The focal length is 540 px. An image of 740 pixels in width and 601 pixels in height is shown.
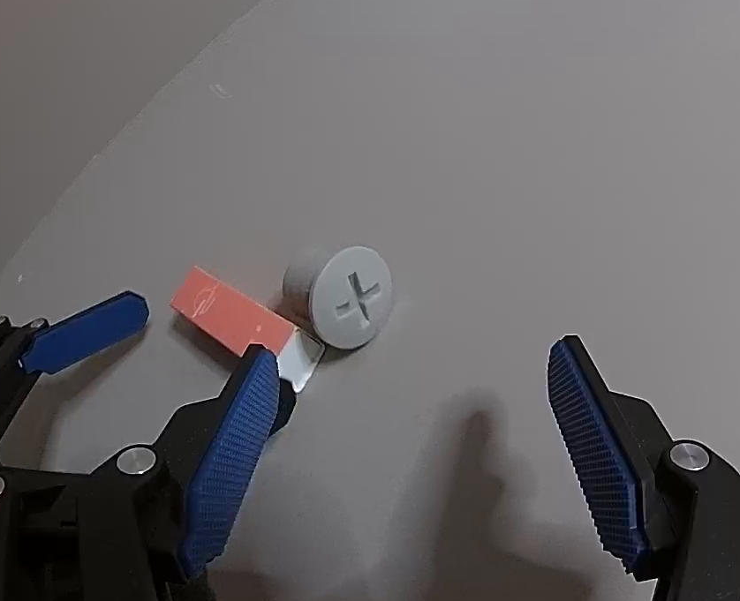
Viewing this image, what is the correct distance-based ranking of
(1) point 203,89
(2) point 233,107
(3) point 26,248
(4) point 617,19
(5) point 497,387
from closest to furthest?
1. (5) point 497,387
2. (4) point 617,19
3. (2) point 233,107
4. (1) point 203,89
5. (3) point 26,248

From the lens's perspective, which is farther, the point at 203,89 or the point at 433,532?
the point at 203,89

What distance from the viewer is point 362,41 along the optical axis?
25.8 centimetres

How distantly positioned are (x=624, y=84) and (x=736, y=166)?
5.6 cm

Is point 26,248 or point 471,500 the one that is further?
point 26,248

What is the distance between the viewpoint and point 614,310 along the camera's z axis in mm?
146

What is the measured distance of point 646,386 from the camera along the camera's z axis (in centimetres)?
13.3

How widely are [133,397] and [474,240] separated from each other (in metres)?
0.16

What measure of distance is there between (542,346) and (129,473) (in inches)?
4.59

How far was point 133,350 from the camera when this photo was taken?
9.27 inches

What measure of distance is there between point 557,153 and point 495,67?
57 millimetres

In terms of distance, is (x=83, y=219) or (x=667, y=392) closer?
(x=667, y=392)

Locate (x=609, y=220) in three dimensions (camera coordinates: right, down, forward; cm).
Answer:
(7.5, -2.4, 15.7)

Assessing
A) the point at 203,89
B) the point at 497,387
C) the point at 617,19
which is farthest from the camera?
the point at 203,89

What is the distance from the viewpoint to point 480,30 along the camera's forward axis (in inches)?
8.70

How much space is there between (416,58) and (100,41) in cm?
22.2

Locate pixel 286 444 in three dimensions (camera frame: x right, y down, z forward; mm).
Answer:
(-28, 49, 178)

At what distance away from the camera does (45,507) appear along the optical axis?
0.240 ft

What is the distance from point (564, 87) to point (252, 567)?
207mm

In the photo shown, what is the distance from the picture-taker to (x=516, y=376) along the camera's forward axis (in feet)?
0.50

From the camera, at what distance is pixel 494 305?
16.5 centimetres

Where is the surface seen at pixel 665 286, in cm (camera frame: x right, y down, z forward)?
(8.5, -0.2, 14.1)

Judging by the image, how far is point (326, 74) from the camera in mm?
258
